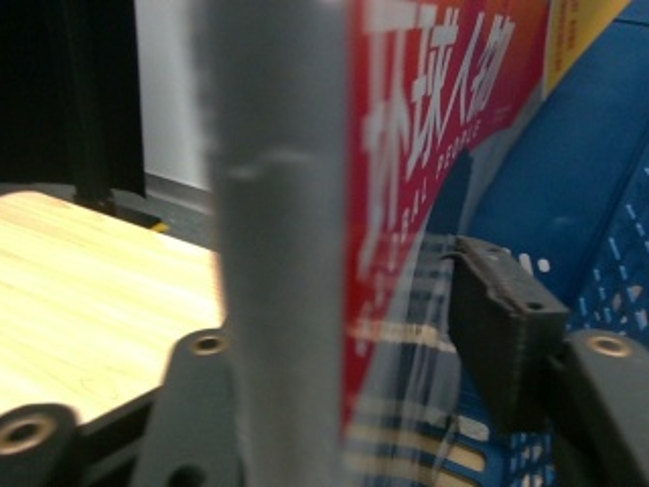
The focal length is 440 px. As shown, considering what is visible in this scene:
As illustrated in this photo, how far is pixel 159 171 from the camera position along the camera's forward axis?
1.80 metres

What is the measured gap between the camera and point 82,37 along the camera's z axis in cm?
129.3

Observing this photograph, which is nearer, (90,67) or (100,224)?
(100,224)

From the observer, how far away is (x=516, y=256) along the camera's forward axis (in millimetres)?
253

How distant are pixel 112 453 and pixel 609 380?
2.74 inches

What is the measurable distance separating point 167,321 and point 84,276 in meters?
0.10

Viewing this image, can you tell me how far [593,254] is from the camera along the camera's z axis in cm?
22.9

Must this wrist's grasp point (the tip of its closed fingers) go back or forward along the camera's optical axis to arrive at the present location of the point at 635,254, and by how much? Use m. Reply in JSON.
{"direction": "forward", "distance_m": 0.063}

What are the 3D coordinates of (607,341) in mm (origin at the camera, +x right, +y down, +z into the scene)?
(46, 16, 69)

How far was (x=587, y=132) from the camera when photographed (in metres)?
0.21

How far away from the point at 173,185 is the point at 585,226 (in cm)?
176.1

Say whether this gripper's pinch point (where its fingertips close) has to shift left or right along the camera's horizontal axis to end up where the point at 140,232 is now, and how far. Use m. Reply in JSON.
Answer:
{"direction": "left", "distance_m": 0.212}

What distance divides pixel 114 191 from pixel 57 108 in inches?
13.67

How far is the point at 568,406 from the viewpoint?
0.209 feet

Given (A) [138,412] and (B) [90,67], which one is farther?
(B) [90,67]

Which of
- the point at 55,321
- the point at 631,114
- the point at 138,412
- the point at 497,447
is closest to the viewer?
the point at 138,412

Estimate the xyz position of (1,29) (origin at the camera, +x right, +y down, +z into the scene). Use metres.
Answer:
(-0.919, -0.609, 1.282)

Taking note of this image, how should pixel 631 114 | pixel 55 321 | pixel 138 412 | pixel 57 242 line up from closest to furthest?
1. pixel 138 412
2. pixel 631 114
3. pixel 55 321
4. pixel 57 242

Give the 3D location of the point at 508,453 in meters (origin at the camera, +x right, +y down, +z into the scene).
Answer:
(0.120, 0.137, 0.281)

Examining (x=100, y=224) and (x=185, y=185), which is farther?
(x=185, y=185)

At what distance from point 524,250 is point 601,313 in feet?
0.20

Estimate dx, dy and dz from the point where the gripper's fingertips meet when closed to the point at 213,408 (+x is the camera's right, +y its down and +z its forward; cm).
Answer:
(-2.8, 1.5, -5.4)

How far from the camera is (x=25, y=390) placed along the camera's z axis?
294 mm

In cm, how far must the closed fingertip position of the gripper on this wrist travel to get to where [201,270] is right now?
35.3

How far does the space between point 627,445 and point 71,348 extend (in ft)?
1.20

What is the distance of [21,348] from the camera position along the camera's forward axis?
32.4cm

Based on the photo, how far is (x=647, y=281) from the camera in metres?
0.16
